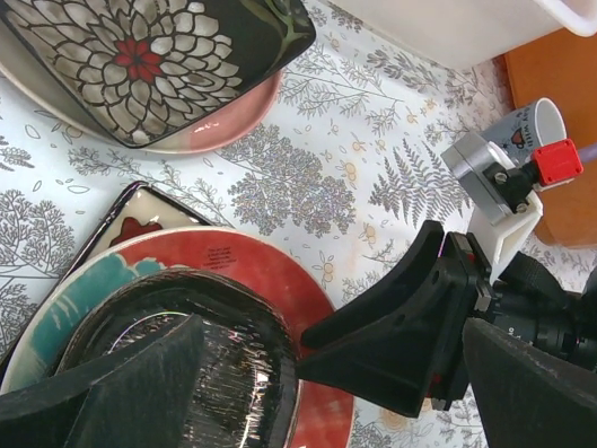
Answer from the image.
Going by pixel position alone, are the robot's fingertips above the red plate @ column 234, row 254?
No.
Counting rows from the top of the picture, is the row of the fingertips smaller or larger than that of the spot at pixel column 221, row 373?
Smaller.
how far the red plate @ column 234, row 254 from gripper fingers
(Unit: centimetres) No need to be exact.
16cm.
